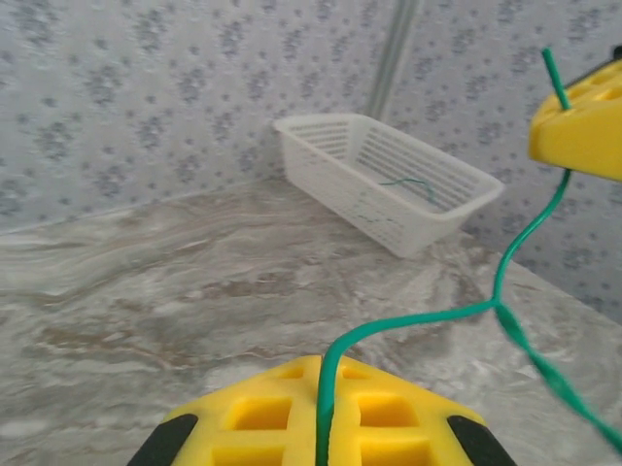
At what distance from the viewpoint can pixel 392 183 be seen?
0.770m

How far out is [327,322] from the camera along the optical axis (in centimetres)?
43.8

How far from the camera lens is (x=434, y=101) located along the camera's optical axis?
755 mm

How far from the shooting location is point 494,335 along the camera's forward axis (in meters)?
0.484

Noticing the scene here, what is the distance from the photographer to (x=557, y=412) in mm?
404

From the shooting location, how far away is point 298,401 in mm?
68

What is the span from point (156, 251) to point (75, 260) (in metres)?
0.088

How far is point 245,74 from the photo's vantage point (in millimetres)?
580

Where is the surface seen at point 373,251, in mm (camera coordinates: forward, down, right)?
(580, 28, 88)

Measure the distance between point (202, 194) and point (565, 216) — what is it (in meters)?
0.615

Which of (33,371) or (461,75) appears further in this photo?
(461,75)

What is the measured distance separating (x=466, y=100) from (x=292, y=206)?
0.388 meters

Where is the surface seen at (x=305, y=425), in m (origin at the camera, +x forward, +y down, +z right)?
(0.061, 0.031, -0.002)

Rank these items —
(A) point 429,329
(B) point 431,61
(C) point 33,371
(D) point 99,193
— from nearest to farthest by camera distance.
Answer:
(C) point 33,371, (A) point 429,329, (D) point 99,193, (B) point 431,61

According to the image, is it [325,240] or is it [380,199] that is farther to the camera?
[325,240]

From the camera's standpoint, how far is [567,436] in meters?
0.381

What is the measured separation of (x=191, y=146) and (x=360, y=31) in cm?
38.2
